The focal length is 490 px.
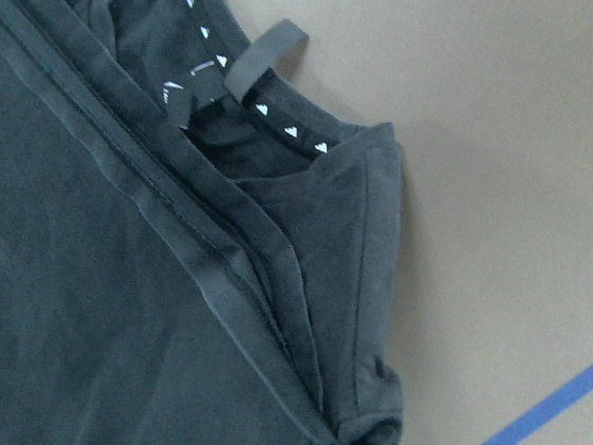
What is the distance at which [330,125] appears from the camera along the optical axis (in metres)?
0.256

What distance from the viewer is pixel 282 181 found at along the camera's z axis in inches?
10.08

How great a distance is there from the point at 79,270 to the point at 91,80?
110 millimetres

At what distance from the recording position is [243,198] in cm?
25.2

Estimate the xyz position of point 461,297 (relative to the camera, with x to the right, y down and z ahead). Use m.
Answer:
(0.086, 0.039, 0.258)

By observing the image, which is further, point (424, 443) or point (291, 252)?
point (424, 443)

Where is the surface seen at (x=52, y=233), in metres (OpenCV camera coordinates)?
(-0.144, 0.007, 0.292)

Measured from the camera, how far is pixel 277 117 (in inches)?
10.28

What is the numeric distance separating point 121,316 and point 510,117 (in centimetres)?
23.7

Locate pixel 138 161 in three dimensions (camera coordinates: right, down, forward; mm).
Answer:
(-85, -33, 265)

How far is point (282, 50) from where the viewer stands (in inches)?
10.38

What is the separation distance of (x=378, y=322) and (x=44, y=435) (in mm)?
227

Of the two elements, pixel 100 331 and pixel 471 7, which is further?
pixel 100 331

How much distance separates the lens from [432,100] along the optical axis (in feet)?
0.838

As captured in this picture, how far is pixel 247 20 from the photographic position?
27.0 centimetres

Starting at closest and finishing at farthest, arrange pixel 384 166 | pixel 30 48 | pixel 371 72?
pixel 384 166 < pixel 371 72 < pixel 30 48

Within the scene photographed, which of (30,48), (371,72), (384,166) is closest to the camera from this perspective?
(384,166)

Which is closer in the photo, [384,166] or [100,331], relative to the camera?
[384,166]

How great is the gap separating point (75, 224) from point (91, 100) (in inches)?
2.84

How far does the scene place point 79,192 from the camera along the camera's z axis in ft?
0.940

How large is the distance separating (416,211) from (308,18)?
0.394 feet

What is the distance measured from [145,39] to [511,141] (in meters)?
0.207

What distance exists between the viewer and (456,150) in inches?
10.01
